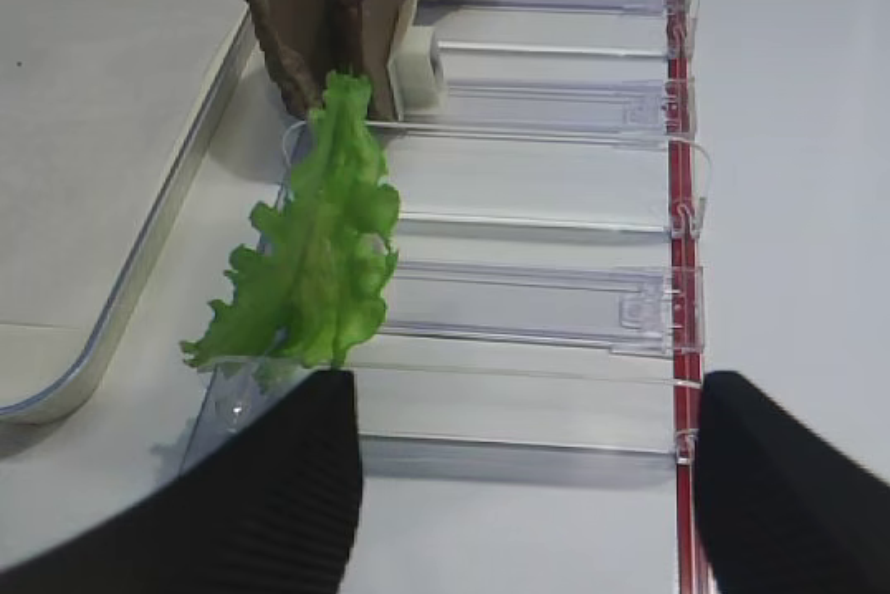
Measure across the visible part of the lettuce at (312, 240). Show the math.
Actual span ≈ 4.7 cm
Endpoints: (254, 210), (389, 281)
Apparent span = √((389 − 254)² + (281 − 210)²) = 153 px
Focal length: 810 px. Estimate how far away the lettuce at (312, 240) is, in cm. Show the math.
Distance = focal length × actual span ÷ apparent span = 810 × 4.7 ÷ 153 = 24.9 cm
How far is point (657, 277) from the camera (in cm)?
32.6
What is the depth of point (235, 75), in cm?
39.4
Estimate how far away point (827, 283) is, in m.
0.326
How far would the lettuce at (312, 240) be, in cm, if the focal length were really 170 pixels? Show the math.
Distance = focal length × actual span ÷ apparent span = 170 × 4.7 ÷ 153 = 5.2 cm
